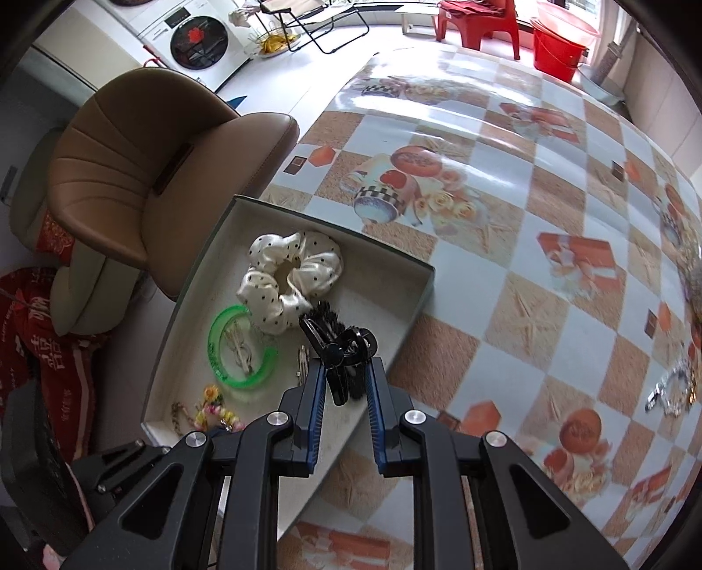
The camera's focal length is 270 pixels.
Is the point at column 563, row 232 farther from the camera than the point at column 344, row 350?
1. Yes
2. No
1. Yes
Say the depth of the point at column 300, row 421.
1. 24.6 cm
2. 13.8 cm
3. 7.8 cm
3. 7.8 cm
What depth does the camera see the point at column 196, row 250 at?
1. 22.3 cm
2. 46.9 cm
3. 10.6 cm
4. 98.4 cm
2. 46.9 cm
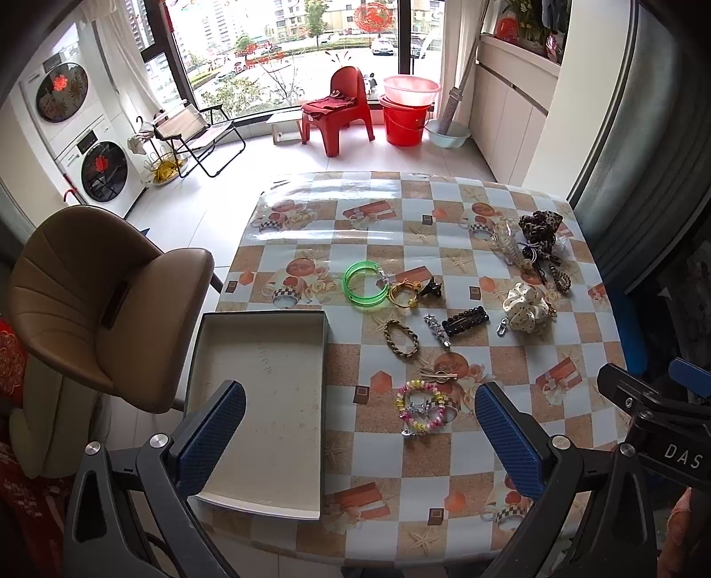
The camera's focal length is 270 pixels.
Is the point at column 461, row 206 farther from the camera than the point at column 137, row 263?
1. No
2. Yes
1. No
Say the depth of the point at column 199, row 506.
1. 43.2 cm
2. 27.7 cm
2. 27.7 cm
What depth does the camera see the point at column 416, row 246 at?
1. 48.6 cm
2. 15.9 cm
3. 27.8 cm
1. 48.6 cm
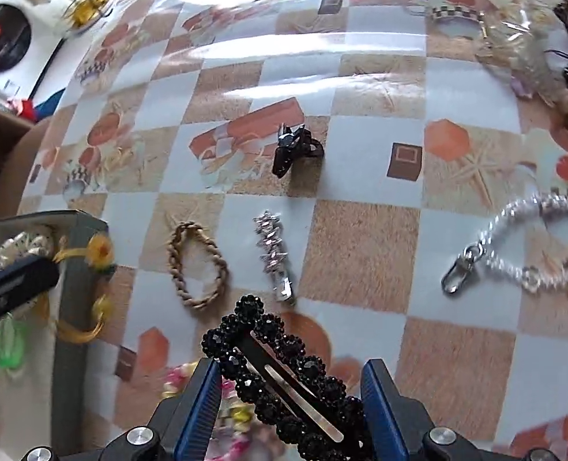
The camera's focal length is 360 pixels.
Is the point at column 454, row 362 farther from the camera than the point at column 344, row 215?
1. Yes
2. No
2. No
Say the depth of the point at column 260, row 189.
1. 13.8 cm
2. 24.1 cm
2. 24.1 cm
What depth does the camera see the point at column 514, row 306 at?
1. 8.2 cm
2. 16.4 cm
2. 16.4 cm
